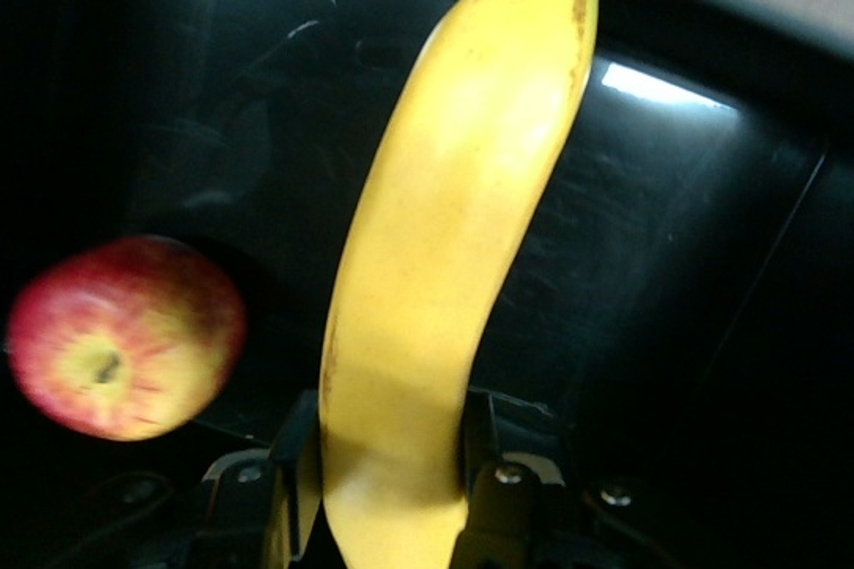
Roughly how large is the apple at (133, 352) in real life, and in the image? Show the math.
Physical span ~ 6.8 cm
Edge pixels: (92, 249), (165, 432)
Span in the image = sqrt((165 - 92)**2 + (432 - 249)**2) = 197 px
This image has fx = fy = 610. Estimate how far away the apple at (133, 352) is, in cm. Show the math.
Depth = focal length * physical span / span in the image = 610 * 6.8 / 197 = 21.1 cm
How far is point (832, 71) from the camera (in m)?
0.179
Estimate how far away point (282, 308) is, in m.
0.266
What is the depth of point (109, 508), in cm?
10.5
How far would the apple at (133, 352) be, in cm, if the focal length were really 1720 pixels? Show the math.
Depth = focal length * physical span / span in the image = 1720 * 6.8 / 197 = 59.4 cm
